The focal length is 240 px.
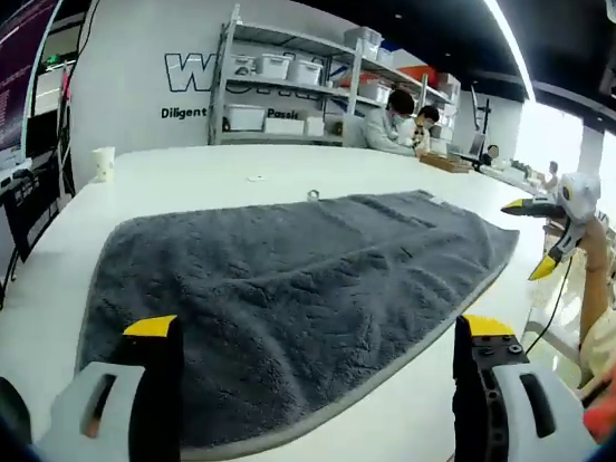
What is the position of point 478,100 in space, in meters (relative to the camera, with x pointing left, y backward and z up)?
(-4.203, -4.048, 3.144)

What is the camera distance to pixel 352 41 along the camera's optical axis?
2.253 meters

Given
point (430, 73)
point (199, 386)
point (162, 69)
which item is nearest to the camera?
point (199, 386)

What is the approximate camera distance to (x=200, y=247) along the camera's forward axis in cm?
25.6

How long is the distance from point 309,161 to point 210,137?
1978mm

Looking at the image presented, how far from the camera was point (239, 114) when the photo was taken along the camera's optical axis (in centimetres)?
207.5

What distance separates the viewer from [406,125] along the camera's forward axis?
162.7 centimetres

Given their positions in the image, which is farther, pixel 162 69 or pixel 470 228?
pixel 162 69

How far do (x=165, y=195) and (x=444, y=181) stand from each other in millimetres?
986

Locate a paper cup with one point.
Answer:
[103,163]

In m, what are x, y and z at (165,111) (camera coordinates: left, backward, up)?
(1.522, -1.933, 1.233)

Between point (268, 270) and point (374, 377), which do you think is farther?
point (268, 270)

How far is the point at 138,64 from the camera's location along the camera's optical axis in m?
1.478

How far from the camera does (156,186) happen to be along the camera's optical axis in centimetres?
43.4

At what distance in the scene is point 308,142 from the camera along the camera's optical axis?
9.451 feet

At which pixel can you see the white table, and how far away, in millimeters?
[212,172], 571 millimeters

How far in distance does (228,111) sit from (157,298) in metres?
2.356

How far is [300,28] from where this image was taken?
7.084 feet

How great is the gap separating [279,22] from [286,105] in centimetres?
112.9

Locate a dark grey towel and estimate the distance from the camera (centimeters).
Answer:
(289, 284), 21.2 centimeters
